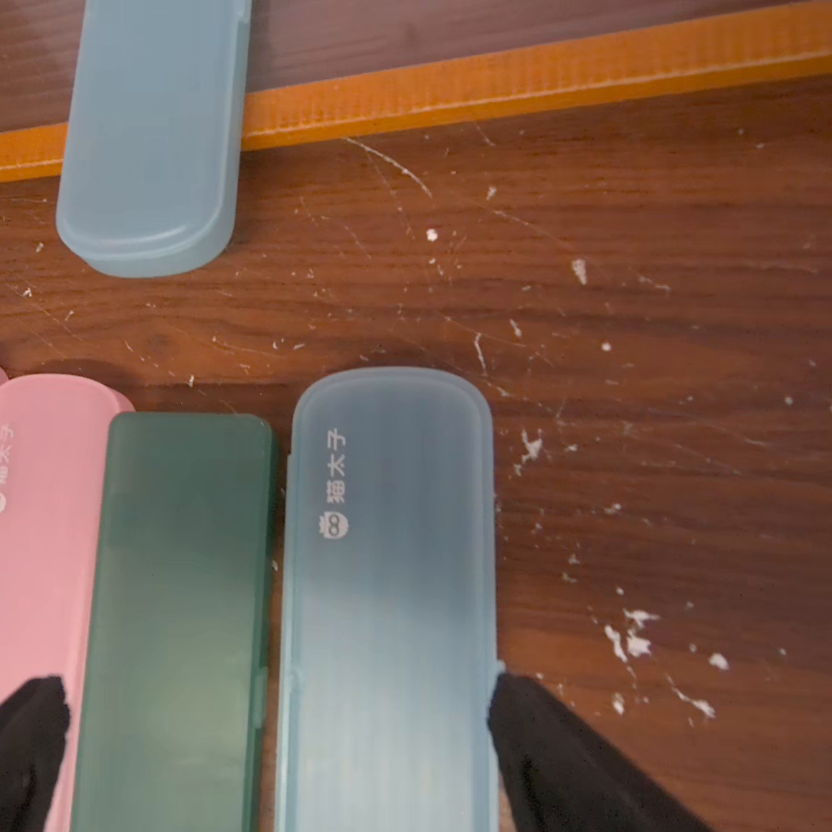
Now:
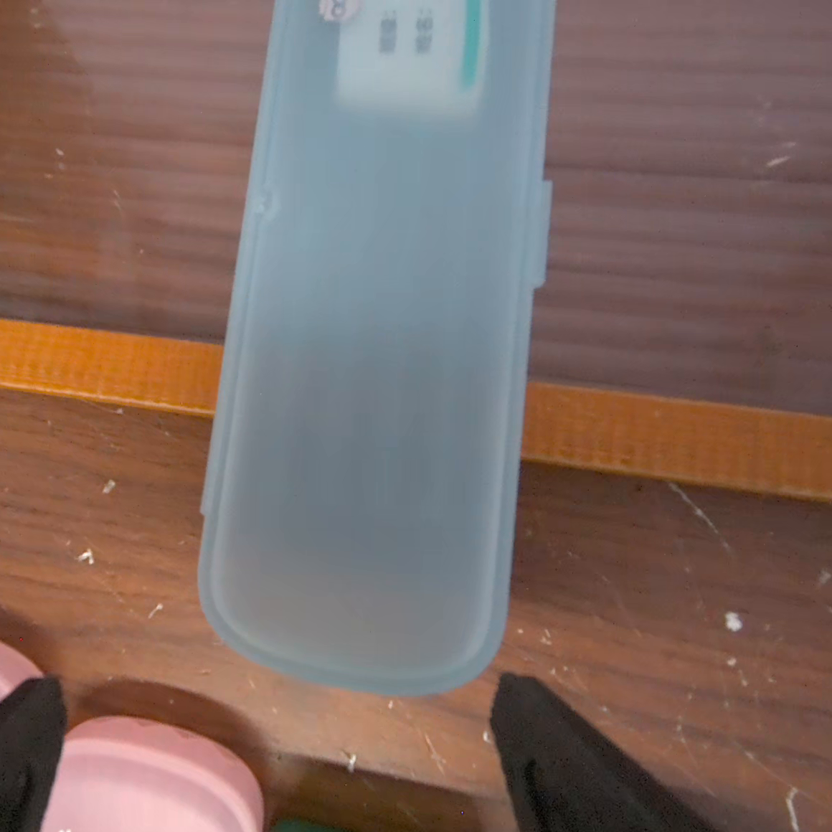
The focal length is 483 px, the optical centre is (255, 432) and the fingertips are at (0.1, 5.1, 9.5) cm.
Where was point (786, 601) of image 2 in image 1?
[466, 213]
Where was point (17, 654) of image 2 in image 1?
out of view
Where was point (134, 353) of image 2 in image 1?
[36, 137]
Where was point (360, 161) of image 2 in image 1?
out of view
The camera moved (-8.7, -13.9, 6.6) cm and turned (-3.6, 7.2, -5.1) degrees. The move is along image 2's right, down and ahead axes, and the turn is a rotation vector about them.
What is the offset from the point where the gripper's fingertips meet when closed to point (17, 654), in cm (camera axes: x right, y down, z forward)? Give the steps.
Match in image 1: out of view, so can't triangulate
Depth by eye ~ 16.6 cm
Right of the camera ~ -8.2 cm
Down from the camera ~ 7.2 cm
From the fingertips = (right, down, depth) - fingertips = (-8.2, 7.2, 16.6) - (0.1, 5.1, 9.5) = (-8.3, 2.1, 7.1) cm
Is that point where the fingertips would close? no
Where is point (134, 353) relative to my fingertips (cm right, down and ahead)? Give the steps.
Match in image 1: (36, 137)
Lens distortion: small, but non-square pixels can throw off triangulation
Depth by eye ~ 15.0 cm
Right of the camera ~ -3.8 cm
Down from the camera ~ -2.3 cm
From the fingertips = (right, down, depth) - fingertips = (-3.8, -2.3, 15.0) - (0.1, 5.1, 9.5) = (-3.9, -7.4, 5.5) cm
Is that point where the fingertips would close? no
